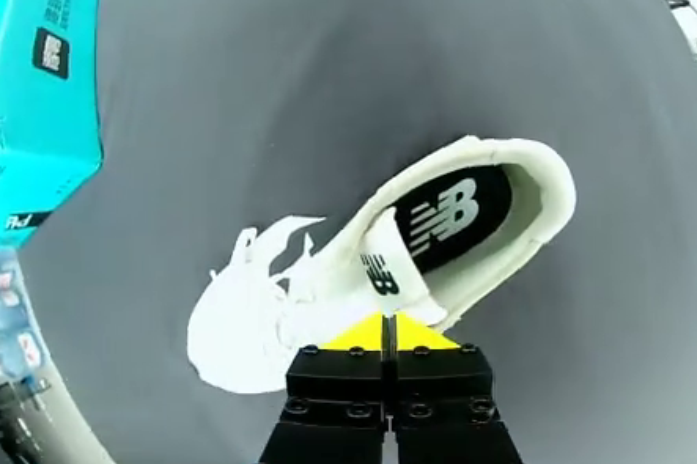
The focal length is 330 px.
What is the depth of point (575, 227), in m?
0.25
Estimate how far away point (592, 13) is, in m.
0.26
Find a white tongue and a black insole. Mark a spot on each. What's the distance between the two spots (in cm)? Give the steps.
White tongue: pixel (398, 282), depth ≈ 13.4 cm
Black insole: pixel (458, 209), depth ≈ 20.9 cm
Difference in the image plane ≈ 4.7 cm
Depth difference = 20.9 - 13.4 = 7.5 cm
Straight-line distance = √(difference in the image plane² + depth difference²) = √(4.7² + 7.5²) = 8.9 cm
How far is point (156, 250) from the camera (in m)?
0.25
